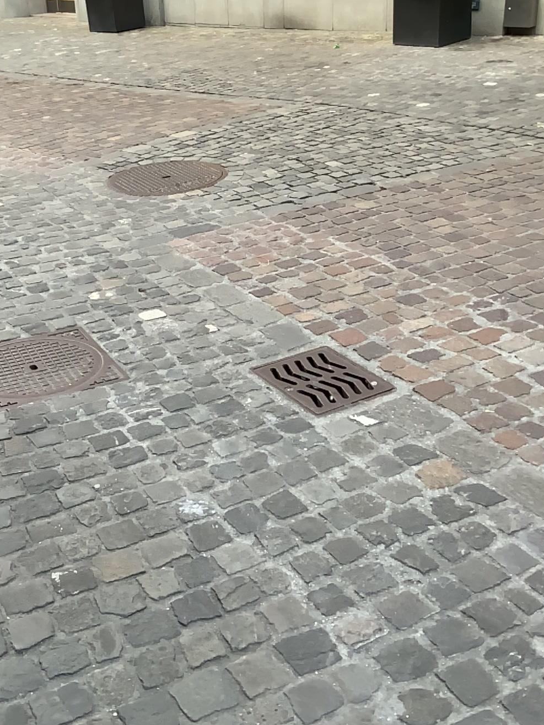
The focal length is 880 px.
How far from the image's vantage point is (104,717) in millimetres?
1630

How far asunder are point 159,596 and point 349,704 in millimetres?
481

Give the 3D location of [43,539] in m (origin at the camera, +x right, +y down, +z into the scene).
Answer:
(-0.55, 0.42, 2.10)

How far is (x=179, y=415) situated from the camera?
8.70 ft

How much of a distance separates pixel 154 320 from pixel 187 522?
4.24 feet

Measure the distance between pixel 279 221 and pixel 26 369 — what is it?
6.02 feet

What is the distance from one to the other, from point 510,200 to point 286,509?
9.09 ft

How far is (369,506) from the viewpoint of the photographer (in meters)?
2.21

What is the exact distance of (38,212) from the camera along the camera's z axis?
182 inches

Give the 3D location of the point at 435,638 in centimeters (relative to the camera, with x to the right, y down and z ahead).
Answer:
(32, 54, 180)

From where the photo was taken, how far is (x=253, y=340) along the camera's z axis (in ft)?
10.3

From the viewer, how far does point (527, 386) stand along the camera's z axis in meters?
2.72

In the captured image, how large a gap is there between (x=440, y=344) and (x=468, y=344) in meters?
0.09

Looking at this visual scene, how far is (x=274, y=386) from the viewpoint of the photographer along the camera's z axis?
2.81m

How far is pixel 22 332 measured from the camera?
10.5 ft

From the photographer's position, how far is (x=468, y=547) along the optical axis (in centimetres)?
205

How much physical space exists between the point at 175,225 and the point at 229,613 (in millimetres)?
2800

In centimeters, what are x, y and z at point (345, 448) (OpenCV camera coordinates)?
(20, 24, 246)
